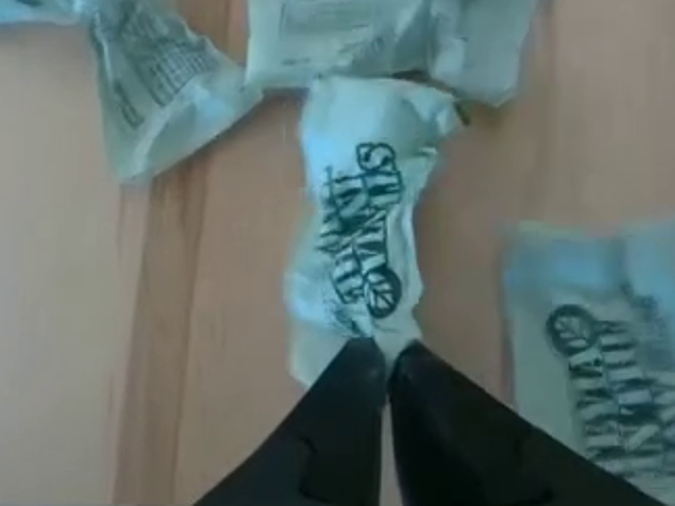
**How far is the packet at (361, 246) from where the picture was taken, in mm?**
It's 113 mm away.

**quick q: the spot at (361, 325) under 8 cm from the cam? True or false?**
false

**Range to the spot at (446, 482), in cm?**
Depth: 7.3 cm.

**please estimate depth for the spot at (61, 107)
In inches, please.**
Maybe 5.4 in.

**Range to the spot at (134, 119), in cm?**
About 12.8 cm from the camera.

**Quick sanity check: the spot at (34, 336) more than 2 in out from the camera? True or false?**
true

